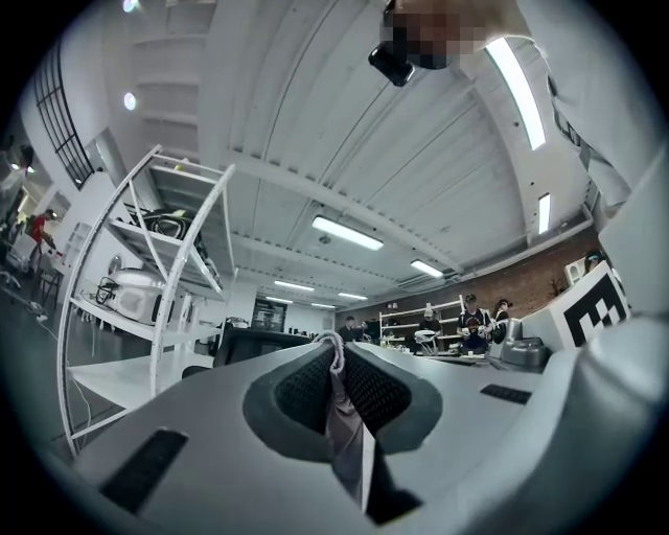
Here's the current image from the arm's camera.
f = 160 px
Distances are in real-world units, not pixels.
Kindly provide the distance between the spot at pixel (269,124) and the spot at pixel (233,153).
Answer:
about 1.8 feet
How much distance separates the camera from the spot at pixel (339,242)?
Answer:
about 10.3 feet
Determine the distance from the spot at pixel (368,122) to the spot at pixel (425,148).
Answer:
about 2.3 feet
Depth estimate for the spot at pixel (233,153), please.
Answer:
about 4.6 feet
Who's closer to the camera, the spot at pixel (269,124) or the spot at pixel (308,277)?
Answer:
the spot at pixel (269,124)
